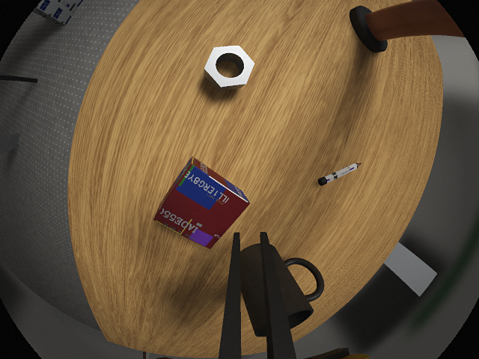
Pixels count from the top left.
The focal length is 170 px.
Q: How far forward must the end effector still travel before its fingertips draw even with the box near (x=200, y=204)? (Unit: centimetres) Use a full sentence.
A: Looking down the gripper's axis, the fingertips are behind the box near (x=200, y=204) by 2.2 cm.
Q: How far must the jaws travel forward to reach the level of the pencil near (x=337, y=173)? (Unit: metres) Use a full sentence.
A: The pencil near (x=337, y=173) lies ahead of the gripper tips, along the gripper axis, by 0.083 m.
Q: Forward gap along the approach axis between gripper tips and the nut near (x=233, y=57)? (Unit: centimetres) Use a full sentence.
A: Looking down the gripper's axis, the fingertips are behind the nut near (x=233, y=57) by 8.5 cm.
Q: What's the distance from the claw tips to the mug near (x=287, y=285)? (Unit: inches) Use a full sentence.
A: The distance separating the mug near (x=287, y=285) from the fingertips is 3.2 in.
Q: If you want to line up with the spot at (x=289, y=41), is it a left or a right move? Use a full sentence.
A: To reach the spot at (x=289, y=41), the hand has to go right.
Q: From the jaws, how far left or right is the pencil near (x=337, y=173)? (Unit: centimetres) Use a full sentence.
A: The arm's lateral step to align the jaws with the pencil near (x=337, y=173) is 12.5 cm right.
